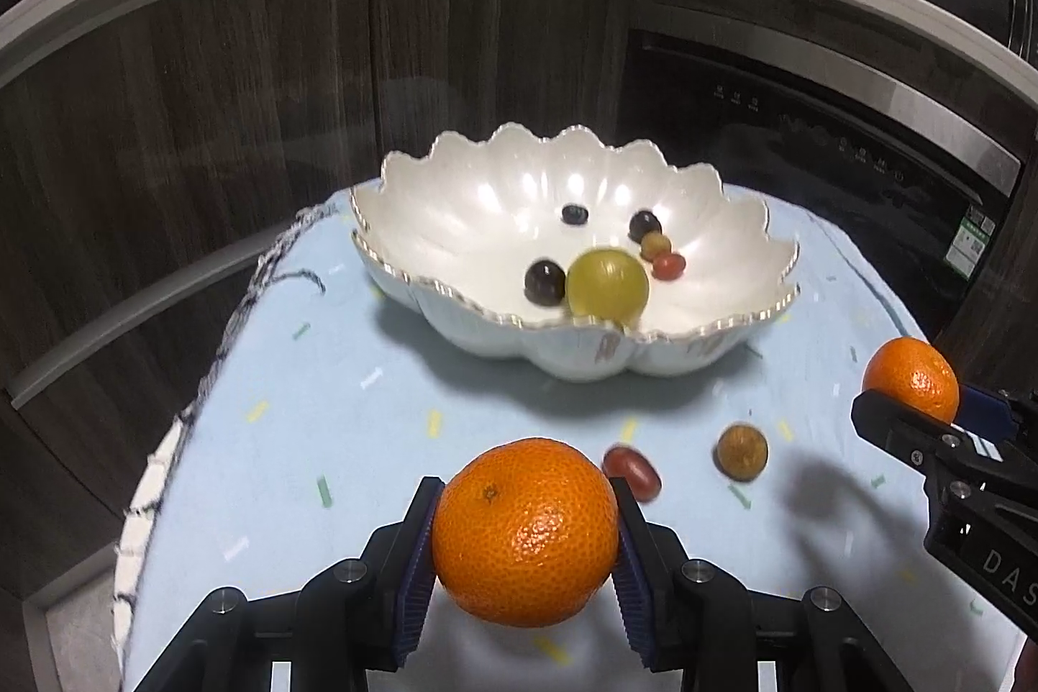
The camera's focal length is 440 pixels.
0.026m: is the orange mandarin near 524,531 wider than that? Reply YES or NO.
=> YES
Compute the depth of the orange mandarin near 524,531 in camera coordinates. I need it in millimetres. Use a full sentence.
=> From where the picture was taken, the orange mandarin near 524,531 is about 85mm away.
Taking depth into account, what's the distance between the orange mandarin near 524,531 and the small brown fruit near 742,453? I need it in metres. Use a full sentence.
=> The direct distance between the orange mandarin near 524,531 and the small brown fruit near 742,453 works out to 0.145m.
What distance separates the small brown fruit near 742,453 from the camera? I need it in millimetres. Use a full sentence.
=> From where the picture was taken, the small brown fruit near 742,453 is about 187mm away.
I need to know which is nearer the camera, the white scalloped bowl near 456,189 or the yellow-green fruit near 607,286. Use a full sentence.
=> From the camera's viewpoint, the closer of the white scalloped bowl near 456,189 and the yellow-green fruit near 607,286 is the yellow-green fruit.
